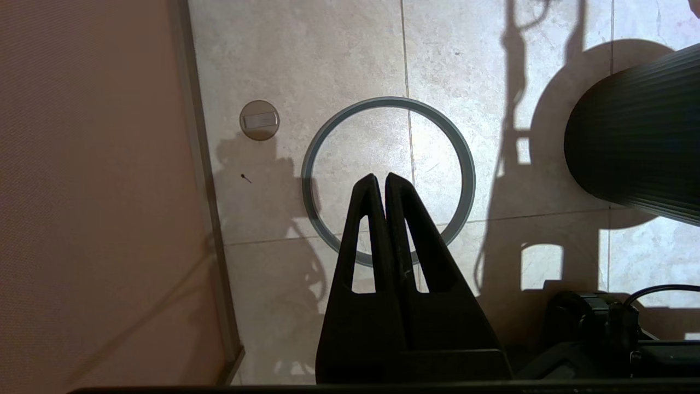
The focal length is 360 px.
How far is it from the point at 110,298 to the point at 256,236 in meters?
0.264

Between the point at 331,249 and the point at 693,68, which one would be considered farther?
the point at 331,249

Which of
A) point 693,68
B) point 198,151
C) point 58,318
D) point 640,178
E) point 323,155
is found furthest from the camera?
point 323,155

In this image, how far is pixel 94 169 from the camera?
301 millimetres

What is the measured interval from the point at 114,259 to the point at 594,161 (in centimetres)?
57.6

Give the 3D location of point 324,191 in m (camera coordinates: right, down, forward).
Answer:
(-0.036, -0.020, 0.552)

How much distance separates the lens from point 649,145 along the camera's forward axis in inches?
14.96

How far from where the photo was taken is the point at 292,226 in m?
0.560

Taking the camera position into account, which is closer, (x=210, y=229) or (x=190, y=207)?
(x=190, y=207)

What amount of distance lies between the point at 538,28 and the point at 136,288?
0.612 metres

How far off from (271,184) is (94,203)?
27.0 centimetres

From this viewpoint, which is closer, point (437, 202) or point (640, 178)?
point (640, 178)

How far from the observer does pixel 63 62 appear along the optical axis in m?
0.278

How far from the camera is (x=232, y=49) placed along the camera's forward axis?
0.514 metres

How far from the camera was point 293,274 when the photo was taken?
57.3cm

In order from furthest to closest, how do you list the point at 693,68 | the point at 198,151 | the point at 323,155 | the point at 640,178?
1. the point at 323,155
2. the point at 198,151
3. the point at 640,178
4. the point at 693,68

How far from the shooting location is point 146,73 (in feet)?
1.295

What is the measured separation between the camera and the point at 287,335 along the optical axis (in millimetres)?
591

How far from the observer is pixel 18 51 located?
0.241 m

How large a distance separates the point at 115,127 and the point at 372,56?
0.345 meters

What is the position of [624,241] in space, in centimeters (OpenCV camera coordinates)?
(44.7, 5.9, 57.1)

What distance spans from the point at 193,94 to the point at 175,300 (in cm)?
28.0

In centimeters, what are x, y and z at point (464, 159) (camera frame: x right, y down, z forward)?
(17.8, -6.9, 54.7)
